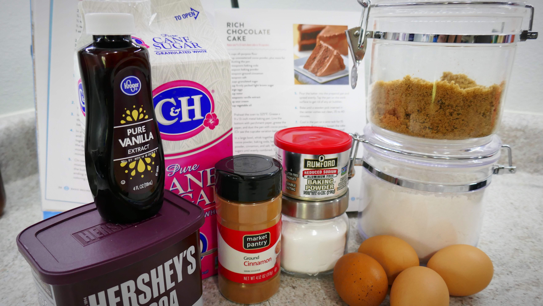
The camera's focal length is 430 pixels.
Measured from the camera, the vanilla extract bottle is 0.273 meters away.
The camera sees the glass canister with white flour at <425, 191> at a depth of 0.366 meters.
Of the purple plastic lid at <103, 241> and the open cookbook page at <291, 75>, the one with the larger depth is the open cookbook page.
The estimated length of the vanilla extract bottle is 0.133 meters.
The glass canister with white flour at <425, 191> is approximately 0.133 meters in width.
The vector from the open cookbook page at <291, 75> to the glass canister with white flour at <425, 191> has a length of 0.193 meters.
